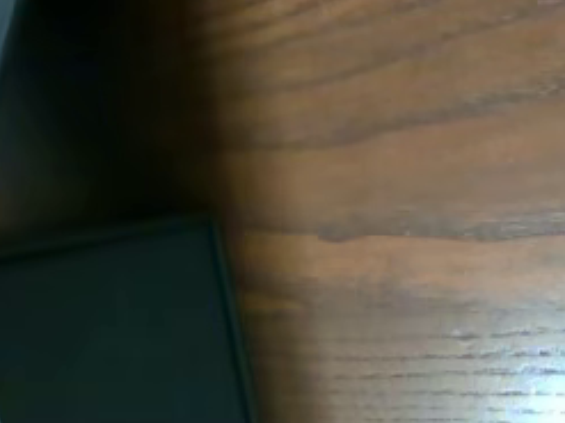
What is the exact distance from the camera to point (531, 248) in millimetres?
165

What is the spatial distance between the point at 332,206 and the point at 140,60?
92 millimetres

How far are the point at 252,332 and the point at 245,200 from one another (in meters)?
0.043

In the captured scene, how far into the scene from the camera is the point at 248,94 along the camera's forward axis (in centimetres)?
22.5

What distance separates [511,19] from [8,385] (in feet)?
0.517

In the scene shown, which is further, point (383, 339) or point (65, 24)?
point (65, 24)

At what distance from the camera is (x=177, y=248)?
23.7 centimetres

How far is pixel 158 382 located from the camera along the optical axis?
0.759 ft

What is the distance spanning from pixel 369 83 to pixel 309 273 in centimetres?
5.9

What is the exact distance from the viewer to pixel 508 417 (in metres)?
0.177

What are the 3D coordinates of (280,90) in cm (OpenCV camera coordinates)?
(0.0, -3.4, 21.5)

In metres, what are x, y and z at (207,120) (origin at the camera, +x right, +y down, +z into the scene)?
(-0.022, -0.028, 0.239)

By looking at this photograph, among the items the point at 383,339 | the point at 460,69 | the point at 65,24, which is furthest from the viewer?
the point at 65,24

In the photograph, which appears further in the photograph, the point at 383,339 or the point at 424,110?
the point at 383,339

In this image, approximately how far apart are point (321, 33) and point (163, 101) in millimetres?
73

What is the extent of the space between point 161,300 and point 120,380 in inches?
1.05

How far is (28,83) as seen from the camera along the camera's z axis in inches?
12.30

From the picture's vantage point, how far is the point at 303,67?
0.207 meters

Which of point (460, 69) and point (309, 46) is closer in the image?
point (460, 69)

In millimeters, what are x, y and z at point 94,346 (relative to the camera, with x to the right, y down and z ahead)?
(-53, 39, 220)

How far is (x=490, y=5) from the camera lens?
0.165 metres

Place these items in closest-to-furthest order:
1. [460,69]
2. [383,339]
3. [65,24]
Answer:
[460,69]
[383,339]
[65,24]

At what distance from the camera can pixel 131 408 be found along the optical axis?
0.740ft
